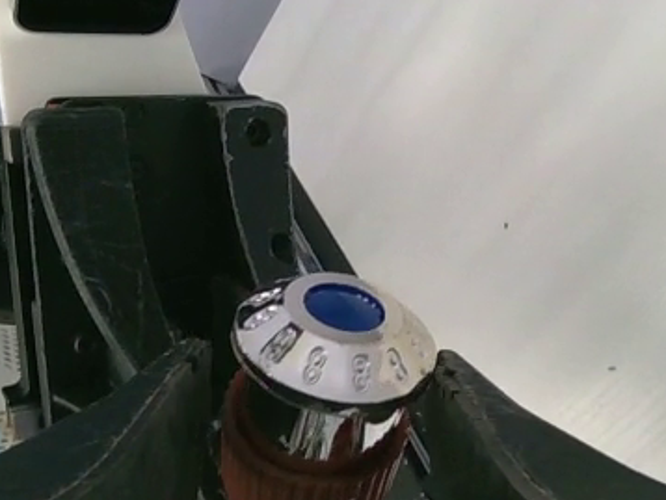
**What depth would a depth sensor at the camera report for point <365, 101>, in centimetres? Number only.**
53

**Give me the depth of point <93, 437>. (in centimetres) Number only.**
9

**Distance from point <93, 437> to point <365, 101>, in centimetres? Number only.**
46

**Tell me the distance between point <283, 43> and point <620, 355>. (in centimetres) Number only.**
41

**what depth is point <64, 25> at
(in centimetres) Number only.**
19

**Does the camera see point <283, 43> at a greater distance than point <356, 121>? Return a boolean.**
true

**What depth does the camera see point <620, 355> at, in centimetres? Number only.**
34

